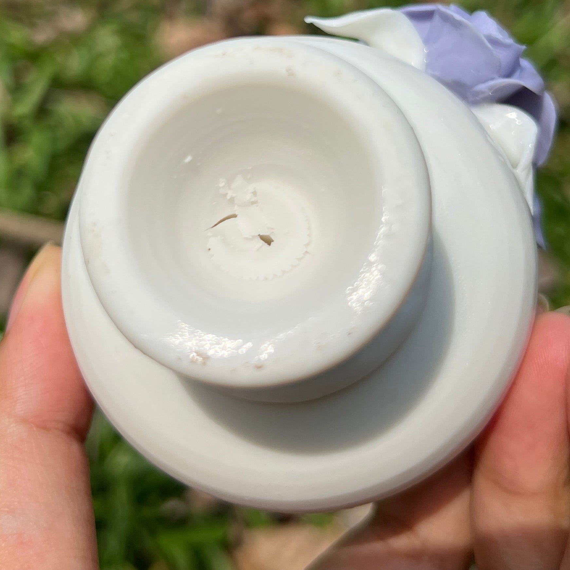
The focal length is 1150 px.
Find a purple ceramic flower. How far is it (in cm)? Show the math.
Location: (482, 64)
Edges: (411, 5), (554, 127)
Apparent span = √((554 - 411)² + (127 - 5)²) = 188 px
Real span ≈ 3.0 cm
Distance = focal length · real span / apparent span = 1150 · 3.0 / 188 = 18.4 cm
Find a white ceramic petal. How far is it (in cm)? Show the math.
Location: (378, 32)
Edges: (306, 17), (422, 46)
Apparent span = √((422 - 306)² + (46 - 17)²) = 120 px
Real span ≈ 1.9 cm
Distance = focal length · real span / apparent span = 1150 · 1.9 / 120 = 18.2 cm
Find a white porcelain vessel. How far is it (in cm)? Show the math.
Location: (301, 268)
Edges: (97, 401), (526, 125)
Apparent span = √((526 - 97)² + (401 - 125)²) = 510 px
Real span ≈ 6.8 cm
Distance = focal length · real span / apparent span = 1150 · 6.8 / 510 = 15.3 cm
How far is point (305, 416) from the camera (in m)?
0.16
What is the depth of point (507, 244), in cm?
16.4
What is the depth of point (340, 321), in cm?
14.0
